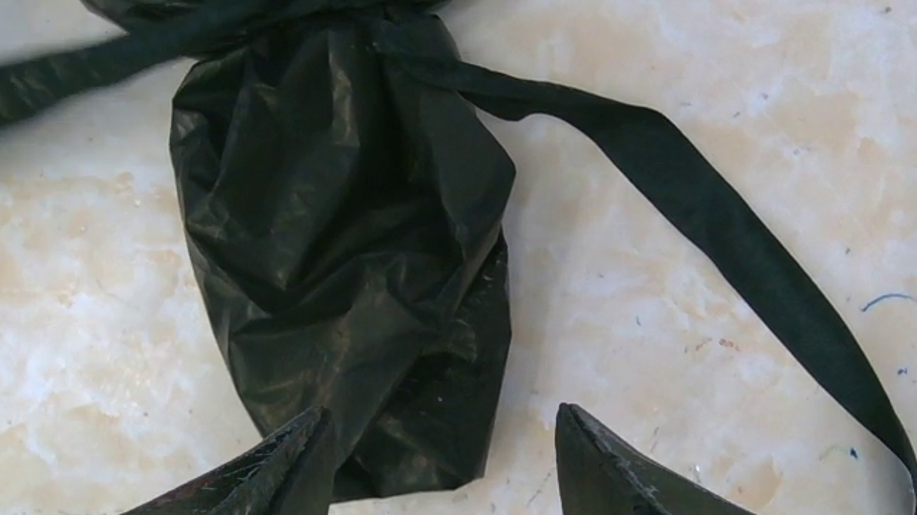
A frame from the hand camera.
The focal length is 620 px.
Which border of the frame, right or left, lies furthest from the black ribbon at (17, 89)?
Options: left | right
right
Would it be wrong to say the black ribbon at (17, 89) is in the left half of the picture?
Options: no | yes
no
